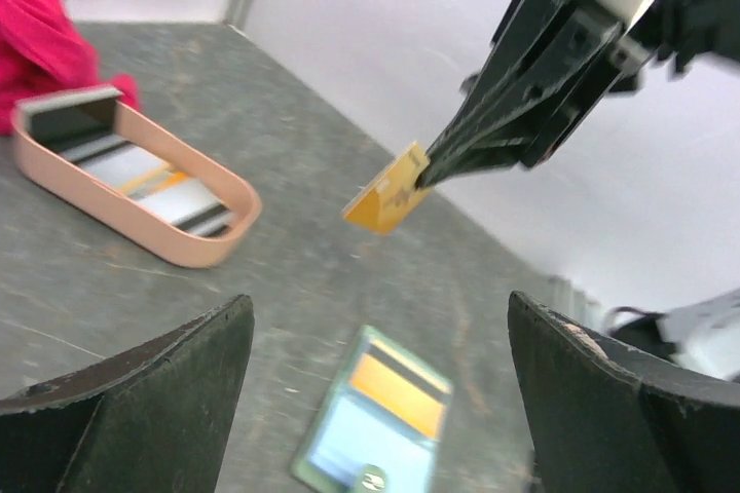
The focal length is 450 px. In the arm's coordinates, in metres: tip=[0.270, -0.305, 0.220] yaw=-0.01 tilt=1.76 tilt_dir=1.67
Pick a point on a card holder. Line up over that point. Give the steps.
Card holder: at (76, 125)
Going straight down, the gripper lands: below the image
Gap right in the image ≈ -0.203 m
Gap up in the image ≈ 0.254 m
Image right, in the arm's axes = (cos(yaw), sin(yaw)) = (cos(-0.01), sin(-0.01)) = (1.000, -0.010)
Image up, in the arm's axes = (-sin(yaw), cos(yaw)) = (0.010, 1.000)
Move = gap right × image right + gap up × image up = -0.203 × (1.000, -0.010) + 0.254 × (0.010, 1.000) = (-0.200, 0.256) m
Target = tip + move = (0.270, -0.305) + (-0.200, 0.256) = (0.070, -0.049) m
Length of the move = √((-0.200)² + 0.256²) = 0.325 m
Already lined up (within 0.02 m)? 0.325 ≥ 0.02, so no
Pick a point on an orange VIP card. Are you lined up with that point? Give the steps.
Orange VIP card: at (384, 202)
Going straight down, the gripper lands: below the image
Gap right in the image ≈ 0.014 m
Gap up in the image ≈ 0.100 m
Image right, in the arm's axes = (cos(yaw), sin(yaw)) = (cos(-0.01), sin(-0.01)) = (1.000, -0.010)
Image up, in the arm's axes = (-sin(yaw), cos(yaw)) = (0.010, 1.000)
Move = gap right × image right + gap up × image up = 0.014 × (1.000, -0.010) + 0.100 × (0.010, 1.000) = (0.015, 0.100) m
Target = tip + move = (0.270, -0.305) + (0.015, 0.100) = (0.285, -0.205) m
Length of the move = √(0.015² + 0.100²) = 0.101 m
Lined up (within 0.02 m)? 0.101 ≥ 0.02, so no
